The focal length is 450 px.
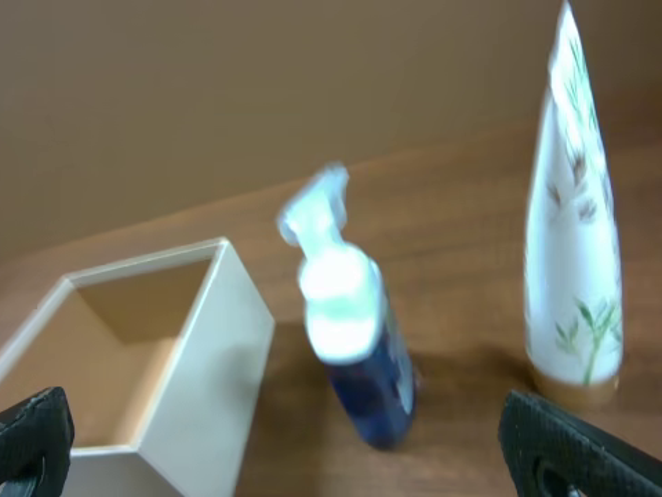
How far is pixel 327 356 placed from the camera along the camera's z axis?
0.243 m

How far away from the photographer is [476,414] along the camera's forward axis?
0.293m

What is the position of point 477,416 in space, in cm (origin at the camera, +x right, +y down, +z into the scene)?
(9.3, 10.7, 29.2)

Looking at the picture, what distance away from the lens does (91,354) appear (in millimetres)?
423

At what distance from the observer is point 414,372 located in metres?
0.329

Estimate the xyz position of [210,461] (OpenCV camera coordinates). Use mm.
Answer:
(-78, 137, 281)

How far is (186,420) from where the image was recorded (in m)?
0.265

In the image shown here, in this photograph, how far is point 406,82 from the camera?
1.847ft

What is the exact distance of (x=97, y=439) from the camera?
0.375m

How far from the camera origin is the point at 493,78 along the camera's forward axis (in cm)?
55.3

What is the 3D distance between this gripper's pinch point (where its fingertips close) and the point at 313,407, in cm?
25.5

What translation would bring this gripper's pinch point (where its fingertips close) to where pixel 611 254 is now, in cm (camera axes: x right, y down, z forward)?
(13.2, -3.2, 11.4)

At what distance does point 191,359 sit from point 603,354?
9.27 inches

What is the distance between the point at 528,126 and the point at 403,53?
17.6 cm

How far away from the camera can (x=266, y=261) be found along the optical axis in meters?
0.512

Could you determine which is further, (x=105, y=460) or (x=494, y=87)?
(x=494, y=87)

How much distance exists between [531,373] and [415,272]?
14.0 centimetres

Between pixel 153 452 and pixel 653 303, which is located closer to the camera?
pixel 153 452

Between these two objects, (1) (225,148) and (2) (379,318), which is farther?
(1) (225,148)

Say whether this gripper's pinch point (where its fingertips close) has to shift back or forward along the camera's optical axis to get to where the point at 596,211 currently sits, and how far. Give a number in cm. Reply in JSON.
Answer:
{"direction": "forward", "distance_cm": 9.7}

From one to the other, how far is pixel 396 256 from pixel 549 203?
25.4 centimetres

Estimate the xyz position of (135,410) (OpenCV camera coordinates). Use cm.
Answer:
(-17.6, 14.6, 38.9)

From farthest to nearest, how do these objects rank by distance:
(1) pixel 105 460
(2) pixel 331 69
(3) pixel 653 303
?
1. (2) pixel 331 69
2. (3) pixel 653 303
3. (1) pixel 105 460

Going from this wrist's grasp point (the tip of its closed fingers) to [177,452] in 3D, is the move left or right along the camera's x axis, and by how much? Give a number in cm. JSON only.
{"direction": "left", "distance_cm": 8.1}

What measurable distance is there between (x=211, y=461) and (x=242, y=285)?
0.140 metres

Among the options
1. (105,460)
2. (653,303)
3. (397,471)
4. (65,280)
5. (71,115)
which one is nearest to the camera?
(105,460)

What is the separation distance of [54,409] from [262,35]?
0.543 meters
